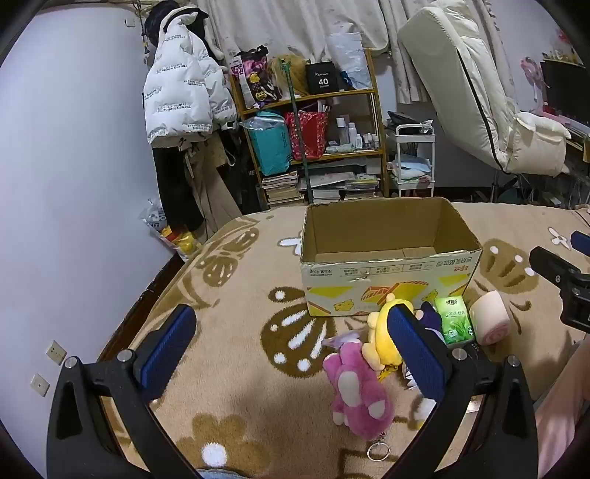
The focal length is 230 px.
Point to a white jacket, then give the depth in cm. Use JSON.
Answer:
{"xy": [181, 96], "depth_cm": 68.5}

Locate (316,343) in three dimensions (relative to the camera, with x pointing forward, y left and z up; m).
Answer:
(0.292, -0.034, -0.143)

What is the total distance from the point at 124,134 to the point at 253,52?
31.42 inches

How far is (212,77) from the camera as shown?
79.3 centimetres

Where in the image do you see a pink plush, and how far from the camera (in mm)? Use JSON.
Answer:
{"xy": [360, 394], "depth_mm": 183}

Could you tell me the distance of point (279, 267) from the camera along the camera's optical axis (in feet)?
1.431

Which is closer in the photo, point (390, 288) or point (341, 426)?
point (341, 426)

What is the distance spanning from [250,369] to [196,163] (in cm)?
103.0

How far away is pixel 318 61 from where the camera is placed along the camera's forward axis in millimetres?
904

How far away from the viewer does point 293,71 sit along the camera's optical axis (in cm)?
89.1

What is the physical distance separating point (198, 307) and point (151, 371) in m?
0.374

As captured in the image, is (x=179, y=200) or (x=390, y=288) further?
(x=179, y=200)

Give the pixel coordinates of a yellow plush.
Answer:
(384, 332)

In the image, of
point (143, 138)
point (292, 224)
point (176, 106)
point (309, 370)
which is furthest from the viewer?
point (143, 138)

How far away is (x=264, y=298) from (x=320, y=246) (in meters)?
0.137

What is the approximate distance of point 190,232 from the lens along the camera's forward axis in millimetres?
1140

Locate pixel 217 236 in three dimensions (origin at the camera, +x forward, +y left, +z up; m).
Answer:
(0.632, 0.215, 0.012)

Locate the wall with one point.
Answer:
(74,184)

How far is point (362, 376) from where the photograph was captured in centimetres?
19.2

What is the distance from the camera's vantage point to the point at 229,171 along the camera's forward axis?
121.6 cm

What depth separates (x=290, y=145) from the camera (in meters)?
1.089
